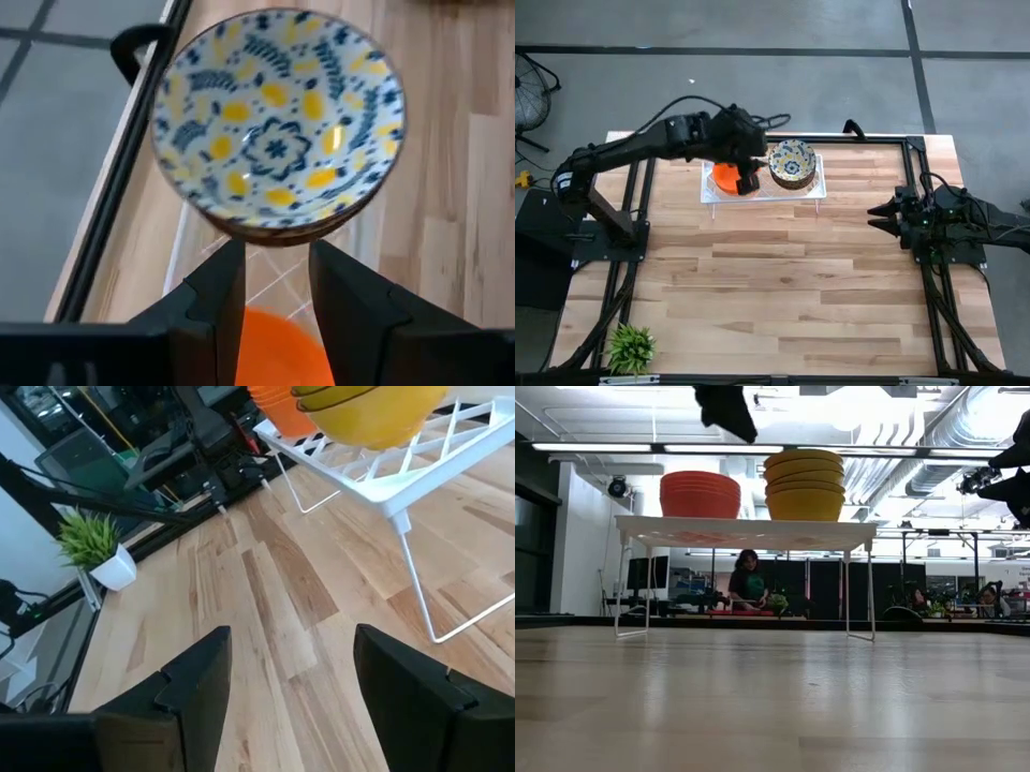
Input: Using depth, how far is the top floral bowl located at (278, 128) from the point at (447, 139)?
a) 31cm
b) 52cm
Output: a
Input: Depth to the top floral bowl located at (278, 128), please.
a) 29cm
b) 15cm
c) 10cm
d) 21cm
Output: d
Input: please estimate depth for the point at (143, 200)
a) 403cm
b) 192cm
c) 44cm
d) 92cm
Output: c
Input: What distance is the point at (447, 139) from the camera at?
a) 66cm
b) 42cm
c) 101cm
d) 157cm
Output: b
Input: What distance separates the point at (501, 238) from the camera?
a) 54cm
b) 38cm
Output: b
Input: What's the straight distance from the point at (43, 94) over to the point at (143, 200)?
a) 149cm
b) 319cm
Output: a
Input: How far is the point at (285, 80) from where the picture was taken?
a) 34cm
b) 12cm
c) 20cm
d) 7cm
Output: c
